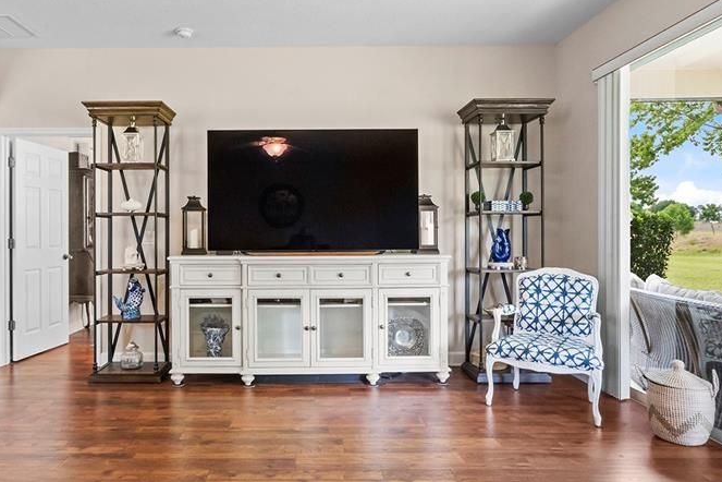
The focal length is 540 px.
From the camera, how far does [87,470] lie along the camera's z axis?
98.5 inches

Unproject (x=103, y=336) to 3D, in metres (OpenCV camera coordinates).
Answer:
(-2.19, 0.81, 4.41)

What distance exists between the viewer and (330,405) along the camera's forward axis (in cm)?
359

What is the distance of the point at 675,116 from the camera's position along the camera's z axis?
3.98 meters

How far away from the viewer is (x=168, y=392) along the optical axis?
379 centimetres

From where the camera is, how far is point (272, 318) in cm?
406

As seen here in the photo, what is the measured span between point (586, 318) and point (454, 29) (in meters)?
2.33

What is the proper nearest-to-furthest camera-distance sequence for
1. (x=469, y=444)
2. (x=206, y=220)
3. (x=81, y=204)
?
(x=469, y=444) < (x=206, y=220) < (x=81, y=204)

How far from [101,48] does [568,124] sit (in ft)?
12.8

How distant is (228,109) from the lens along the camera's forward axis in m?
4.42

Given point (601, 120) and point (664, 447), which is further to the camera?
point (601, 120)

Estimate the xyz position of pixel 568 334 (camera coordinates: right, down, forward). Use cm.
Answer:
(139, 62, 382)

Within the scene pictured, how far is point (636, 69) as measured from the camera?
3.84m

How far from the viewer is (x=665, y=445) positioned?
3.07m

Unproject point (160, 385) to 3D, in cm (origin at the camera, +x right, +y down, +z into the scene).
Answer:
(-151, 108, 395)

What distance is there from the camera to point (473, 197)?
4279 mm

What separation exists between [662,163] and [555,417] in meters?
1.92

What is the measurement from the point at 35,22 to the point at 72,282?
10.9ft

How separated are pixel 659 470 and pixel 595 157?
2.19 meters

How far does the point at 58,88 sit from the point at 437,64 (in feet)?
10.6

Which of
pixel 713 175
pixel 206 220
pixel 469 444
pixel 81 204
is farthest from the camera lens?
pixel 81 204

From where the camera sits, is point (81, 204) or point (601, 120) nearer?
point (601, 120)

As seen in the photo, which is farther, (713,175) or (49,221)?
(49,221)
